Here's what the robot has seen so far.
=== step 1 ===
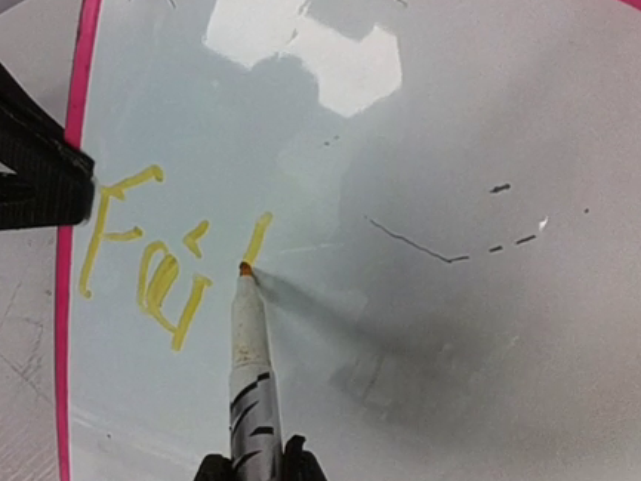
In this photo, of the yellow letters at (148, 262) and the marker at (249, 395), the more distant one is the yellow letters.
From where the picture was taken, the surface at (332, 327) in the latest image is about thirteen centimetres away.
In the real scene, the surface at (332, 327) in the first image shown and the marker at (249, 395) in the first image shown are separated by four centimetres, point to point.
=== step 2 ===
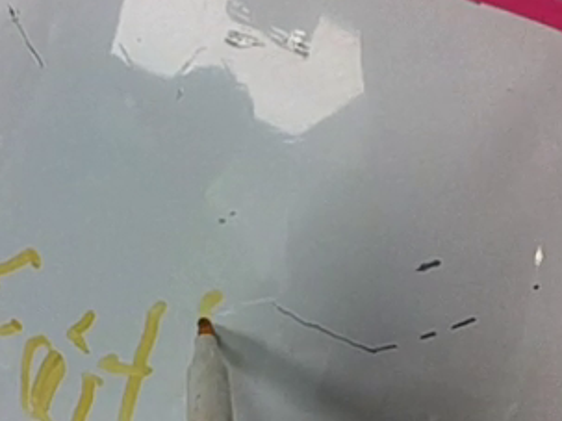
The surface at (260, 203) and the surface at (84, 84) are four centimetres apart.
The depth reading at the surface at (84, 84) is twelve centimetres.
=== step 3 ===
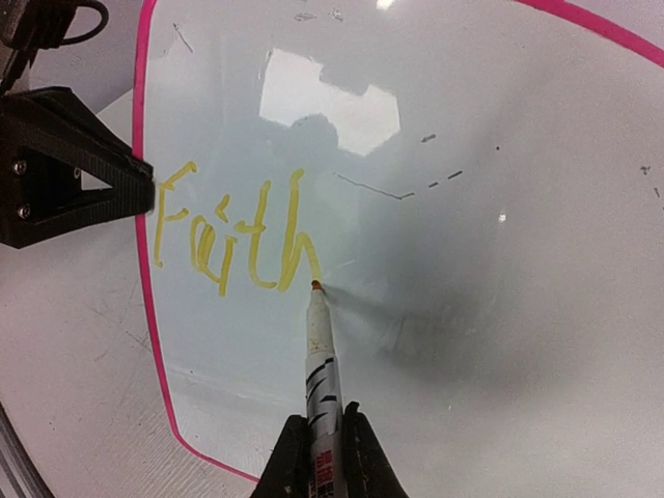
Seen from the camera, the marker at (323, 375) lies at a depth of ten centimetres.
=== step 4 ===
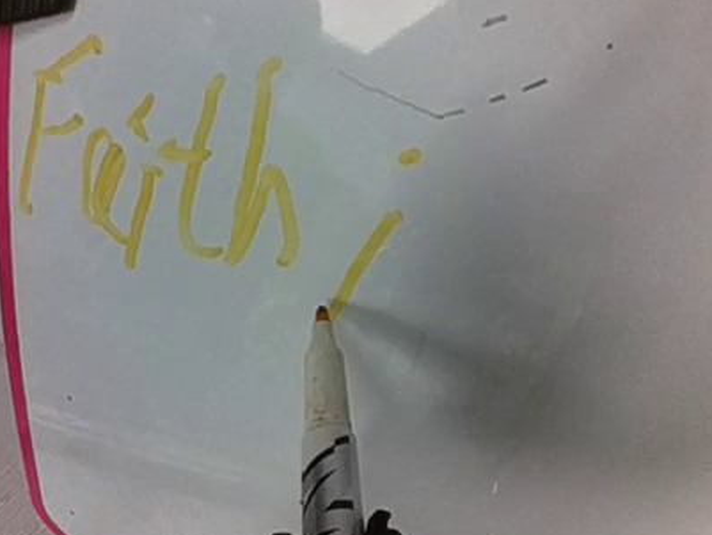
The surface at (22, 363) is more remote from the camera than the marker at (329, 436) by eight centimetres.
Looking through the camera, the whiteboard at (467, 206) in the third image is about eleven centimetres away.
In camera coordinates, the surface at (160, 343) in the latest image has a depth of sixteen centimetres.
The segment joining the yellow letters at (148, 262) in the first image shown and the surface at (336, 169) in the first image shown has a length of six centimetres.
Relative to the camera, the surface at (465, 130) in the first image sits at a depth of ten centimetres.
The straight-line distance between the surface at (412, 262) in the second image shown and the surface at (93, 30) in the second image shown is seven centimetres.
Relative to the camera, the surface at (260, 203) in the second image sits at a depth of twelve centimetres.
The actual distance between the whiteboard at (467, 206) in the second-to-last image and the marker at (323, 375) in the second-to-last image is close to seven centimetres.
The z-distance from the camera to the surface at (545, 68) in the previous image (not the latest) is eight centimetres.
